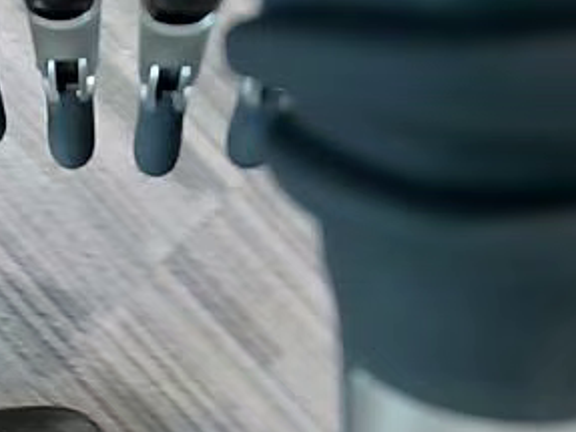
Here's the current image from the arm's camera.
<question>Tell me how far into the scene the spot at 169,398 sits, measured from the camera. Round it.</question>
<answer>roughly 43 centimetres</answer>
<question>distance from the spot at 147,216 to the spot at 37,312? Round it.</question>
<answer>roughly 10 centimetres</answer>
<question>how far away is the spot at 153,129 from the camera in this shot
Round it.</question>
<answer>roughly 18 centimetres</answer>
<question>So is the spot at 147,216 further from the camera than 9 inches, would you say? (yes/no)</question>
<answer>yes</answer>
